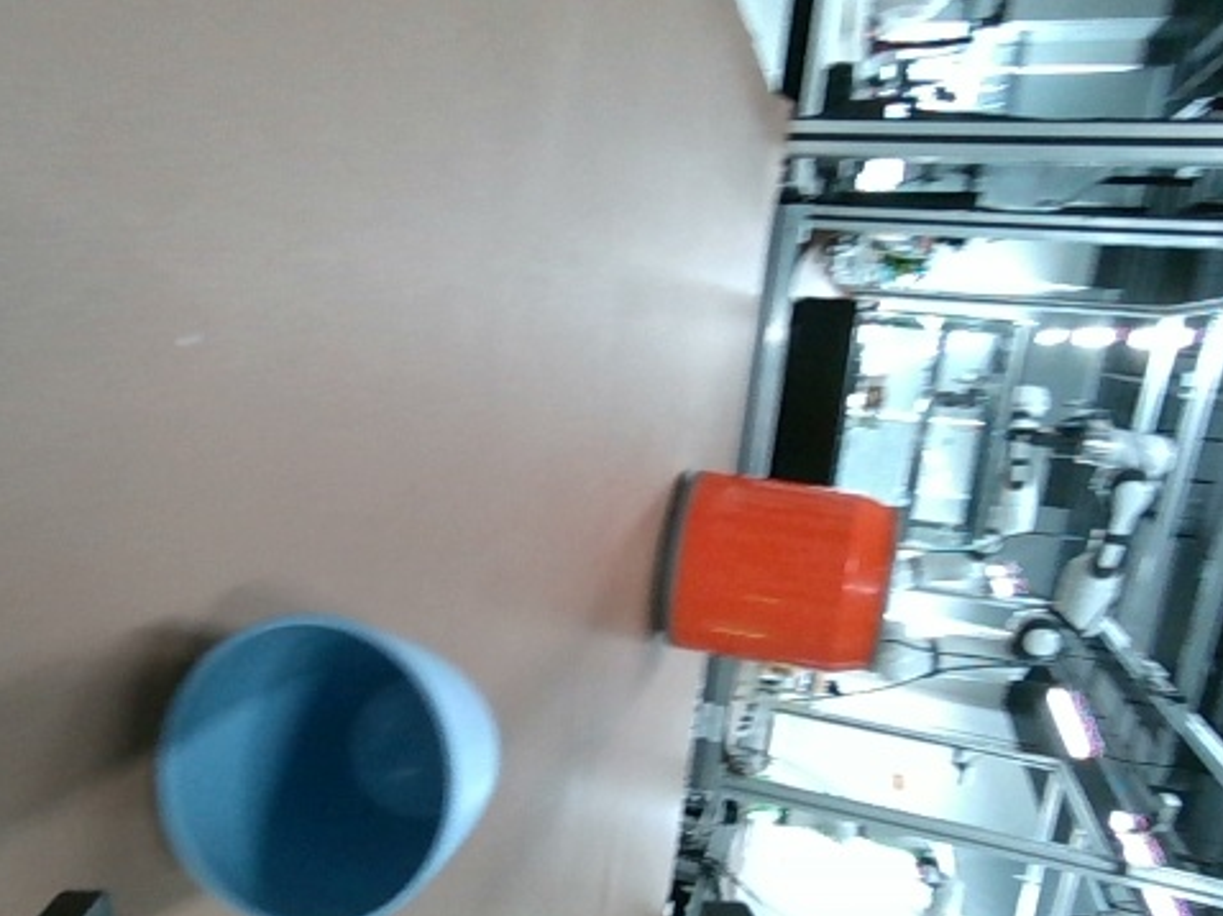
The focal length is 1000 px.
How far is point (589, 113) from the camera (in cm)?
50.8
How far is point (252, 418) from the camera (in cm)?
27.2
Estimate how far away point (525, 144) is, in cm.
43.2
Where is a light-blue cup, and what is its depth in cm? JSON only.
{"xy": [326, 750], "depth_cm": 31.5}
